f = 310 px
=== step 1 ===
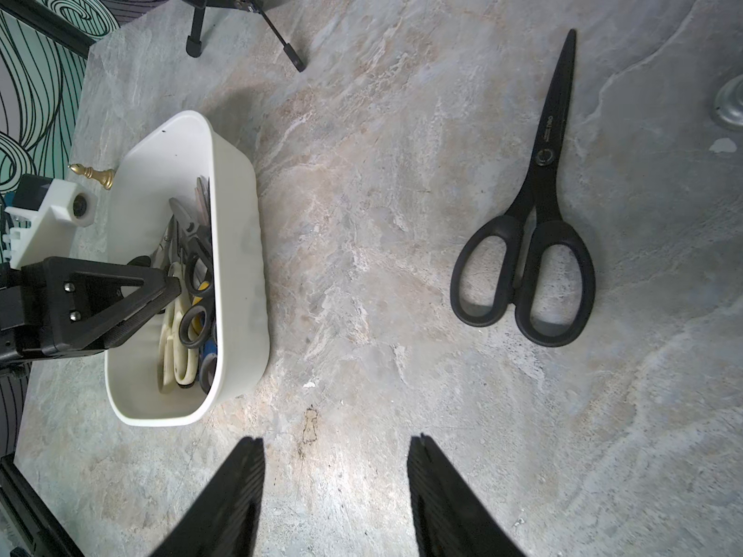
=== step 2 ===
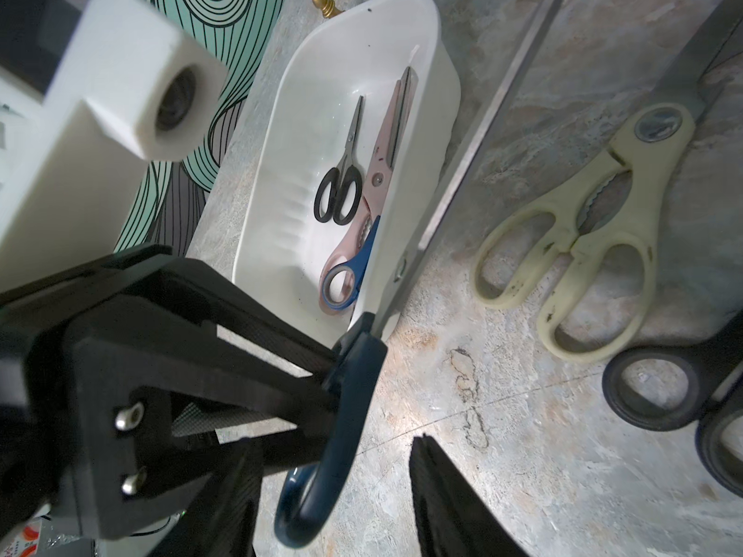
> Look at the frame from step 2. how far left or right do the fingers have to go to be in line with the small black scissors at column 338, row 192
right 6mm
